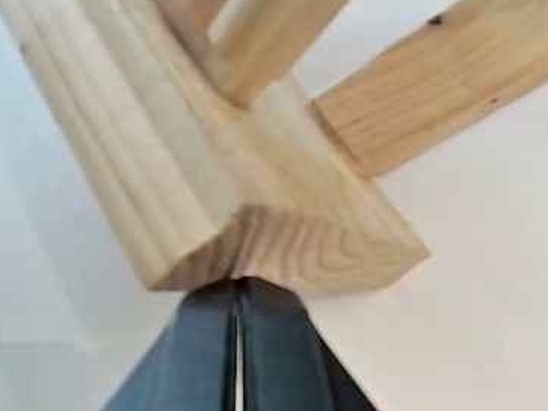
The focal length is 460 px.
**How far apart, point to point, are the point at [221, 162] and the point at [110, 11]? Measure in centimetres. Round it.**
4

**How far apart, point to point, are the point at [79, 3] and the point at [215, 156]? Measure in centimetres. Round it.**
5

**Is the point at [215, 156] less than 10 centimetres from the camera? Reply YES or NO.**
YES

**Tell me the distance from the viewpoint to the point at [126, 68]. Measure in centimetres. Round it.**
9

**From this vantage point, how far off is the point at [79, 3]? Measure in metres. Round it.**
0.10

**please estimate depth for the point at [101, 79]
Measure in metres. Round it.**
0.09

